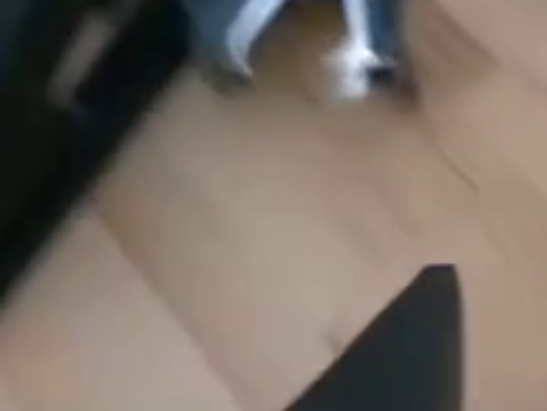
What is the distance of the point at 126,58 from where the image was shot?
220 millimetres

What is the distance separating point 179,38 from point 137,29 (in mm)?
12

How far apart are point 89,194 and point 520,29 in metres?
0.109

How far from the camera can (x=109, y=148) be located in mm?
226

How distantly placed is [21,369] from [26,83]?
0.222 ft

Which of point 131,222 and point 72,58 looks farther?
point 131,222

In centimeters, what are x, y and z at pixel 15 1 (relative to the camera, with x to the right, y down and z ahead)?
(-5.0, -4.1, 19.0)

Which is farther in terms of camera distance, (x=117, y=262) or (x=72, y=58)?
(x=117, y=262)

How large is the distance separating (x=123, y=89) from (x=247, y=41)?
0.035m

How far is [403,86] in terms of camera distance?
21.5 cm

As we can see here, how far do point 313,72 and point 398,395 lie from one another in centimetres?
15.8

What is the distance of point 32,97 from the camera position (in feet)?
0.642

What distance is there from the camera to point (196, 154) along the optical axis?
0.225 metres

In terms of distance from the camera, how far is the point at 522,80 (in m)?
0.207

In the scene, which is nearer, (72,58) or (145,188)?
(72,58)

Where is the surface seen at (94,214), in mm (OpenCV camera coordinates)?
(-41, 2, 228)

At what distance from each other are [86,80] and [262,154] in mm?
42

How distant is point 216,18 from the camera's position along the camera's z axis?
20.8cm

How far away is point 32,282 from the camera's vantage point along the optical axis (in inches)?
8.96

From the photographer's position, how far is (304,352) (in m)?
0.203

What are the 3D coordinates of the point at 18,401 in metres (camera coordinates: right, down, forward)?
(-0.055, 0.043, 0.219)
